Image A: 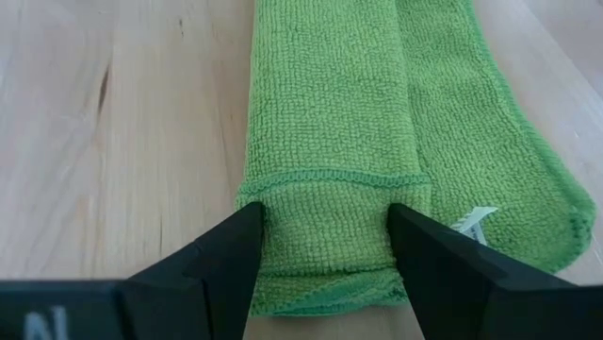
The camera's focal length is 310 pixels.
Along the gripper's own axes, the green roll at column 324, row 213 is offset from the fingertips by 0.002 m left, 0.004 m up and 0.002 m back.
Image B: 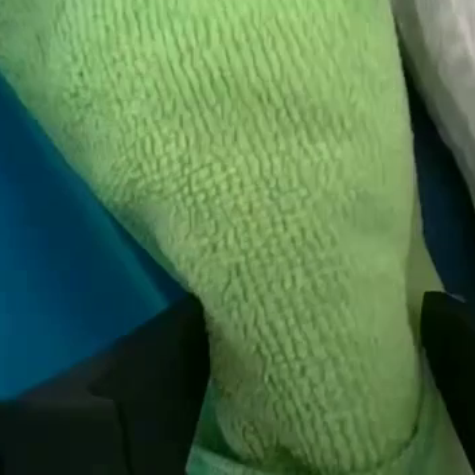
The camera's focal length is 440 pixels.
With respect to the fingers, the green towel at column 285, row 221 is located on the left.
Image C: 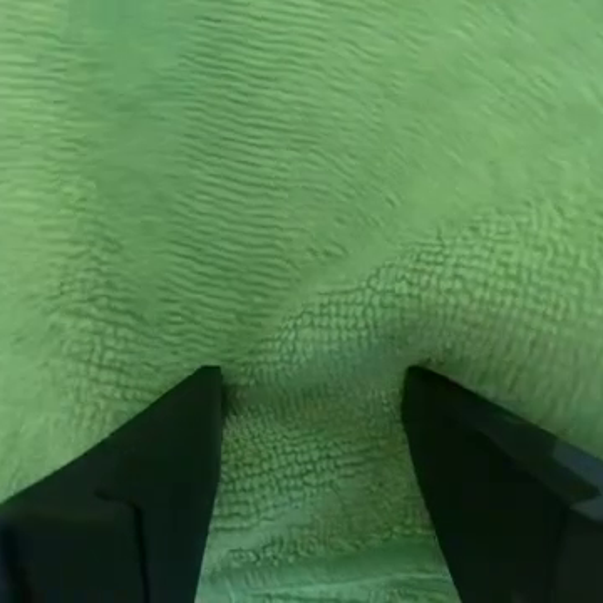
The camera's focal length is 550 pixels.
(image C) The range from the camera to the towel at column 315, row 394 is 0.105 m.
